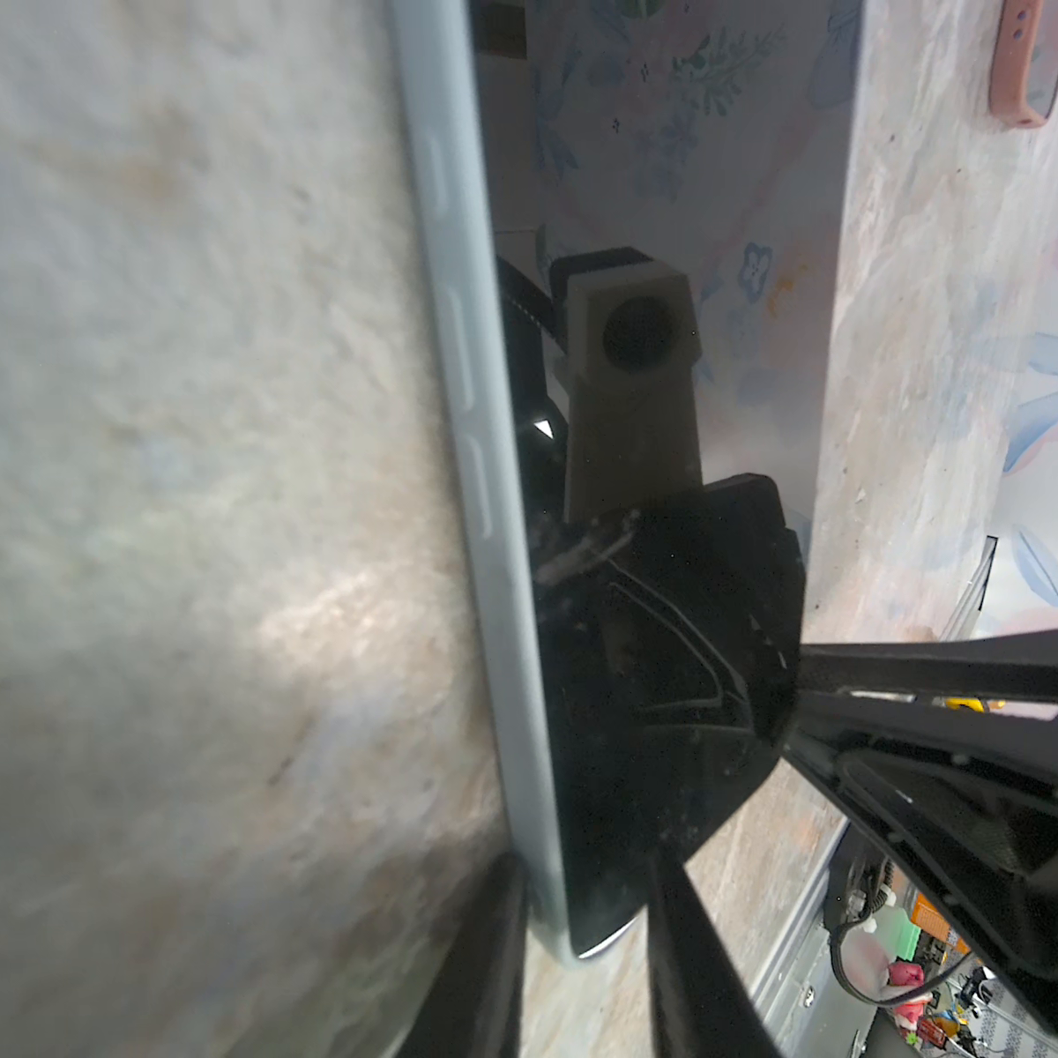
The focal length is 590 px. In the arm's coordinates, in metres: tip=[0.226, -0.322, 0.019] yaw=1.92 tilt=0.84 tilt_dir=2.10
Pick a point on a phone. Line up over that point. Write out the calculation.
Phone: pixel (1020, 75)
Spot straight below the gripper: (580, 884)
Gap right in the picture ≈ 0.213 m
Gap up in the picture ≈ 0.151 m
Picture right, in the arm's axes = (cos(yaw), sin(yaw)) = (cos(1.92), sin(1.92)) = (-0.342, 0.940)
Picture up, in the arm's axes = (-sin(yaw), cos(yaw)) = (-0.940, -0.342)
Move = gap right · picture right + gap up · picture up = 0.213 · (-0.342, 0.940) + 0.151 · (-0.940, -0.342) = (-0.215, 0.149) m
New position = tip + move = (0.226, -0.322) + (-0.215, 0.149) = (0.011, -0.173) m
Distance to move = √((-0.215)² + 0.149²) = 0.262 m
Lined up before the move (within 0.02 m)? 0.262 ≥ 0.02, so no
